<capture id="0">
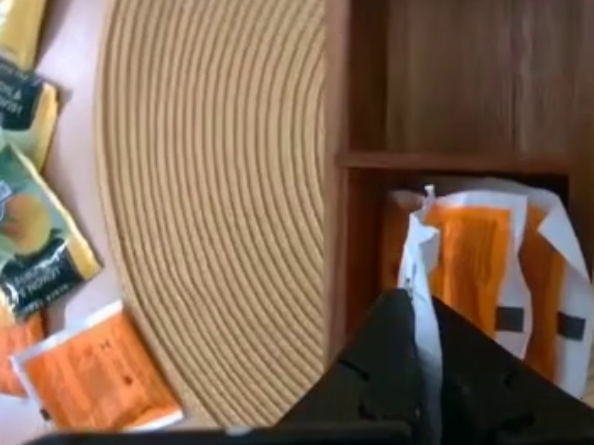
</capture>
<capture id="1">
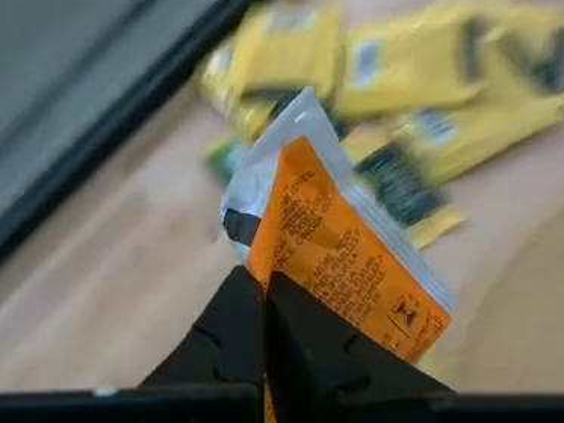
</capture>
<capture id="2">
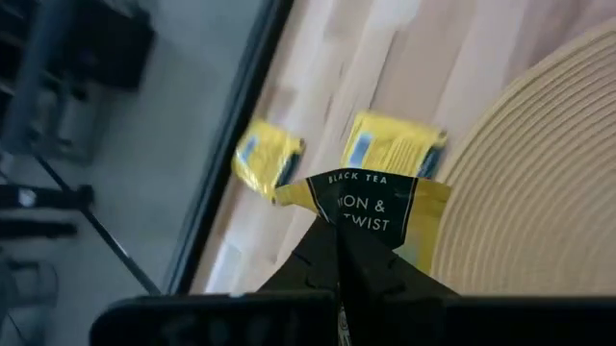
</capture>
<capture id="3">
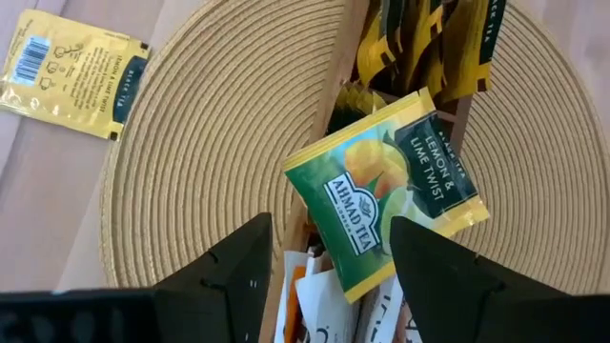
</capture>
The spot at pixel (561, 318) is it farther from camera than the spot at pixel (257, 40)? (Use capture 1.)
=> No
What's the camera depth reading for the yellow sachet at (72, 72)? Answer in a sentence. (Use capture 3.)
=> Looking through the camera, the yellow sachet at (72, 72) is about 18.4 cm away.
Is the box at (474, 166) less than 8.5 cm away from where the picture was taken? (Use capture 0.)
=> No
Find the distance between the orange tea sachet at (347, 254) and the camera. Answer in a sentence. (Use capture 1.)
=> The estimated depth of the orange tea sachet at (347, 254) from the camera is 11.7 cm.
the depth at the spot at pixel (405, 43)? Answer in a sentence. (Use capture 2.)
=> Seen from the camera, the spot at pixel (405, 43) lies at a depth of 24.9 cm.
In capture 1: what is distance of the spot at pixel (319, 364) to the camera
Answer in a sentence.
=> Looking through the camera, the spot at pixel (319, 364) is about 6.8 cm away.
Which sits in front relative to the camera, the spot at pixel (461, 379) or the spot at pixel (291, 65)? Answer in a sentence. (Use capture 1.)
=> Depth-wise, of the spot at pixel (461, 379) and the spot at pixel (291, 65), the nearer is the spot at pixel (461, 379).
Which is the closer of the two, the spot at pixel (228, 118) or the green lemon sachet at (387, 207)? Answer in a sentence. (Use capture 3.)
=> From the camera's viewpoint, the closer of the spot at pixel (228, 118) and the green lemon sachet at (387, 207) is the green lemon sachet at (387, 207).
